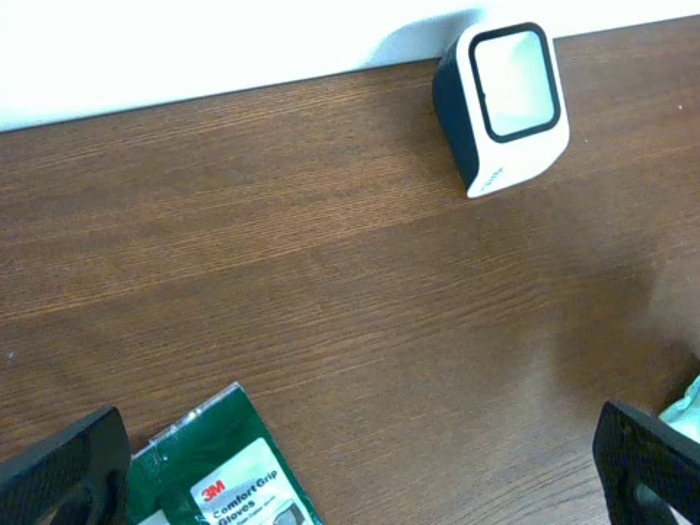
From the camera, how far is the spot at pixel (363,229)? Answer: 40.8 cm, roughly.
Which lies at a shorter distance from the camera: the spot at pixel (479,131) or the spot at pixel (118,455)? Answer: Closer: the spot at pixel (118,455)
Say whether the spot at pixel (528,375) sits closer to the lens than the spot at pixel (18,369) does. Answer yes or no. Answer: No
what is distance of the spot at pixel (410,346) to the camera Answer: Somewhere near 39.3 cm.
How far away does the spot at pixel (134,457) sit from the point where this was shot? Answer: The spot at pixel (134,457) sits about 34.2 cm away.
How far apart are the spot at pixel (363,229) and the spot at pixel (479,131) in real space, point to point? Answer: Estimated: 12.3 cm.
